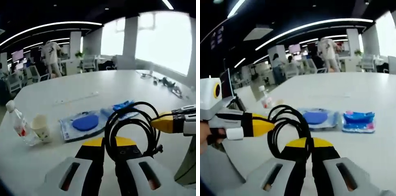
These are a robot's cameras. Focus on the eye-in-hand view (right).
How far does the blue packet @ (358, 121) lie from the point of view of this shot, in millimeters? 253 mm
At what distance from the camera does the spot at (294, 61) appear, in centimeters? 297.5 cm
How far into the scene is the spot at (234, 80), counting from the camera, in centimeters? 447.6 cm
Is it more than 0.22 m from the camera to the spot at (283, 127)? yes
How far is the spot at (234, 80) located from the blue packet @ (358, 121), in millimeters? 6248 mm
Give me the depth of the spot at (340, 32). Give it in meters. 3.856 m
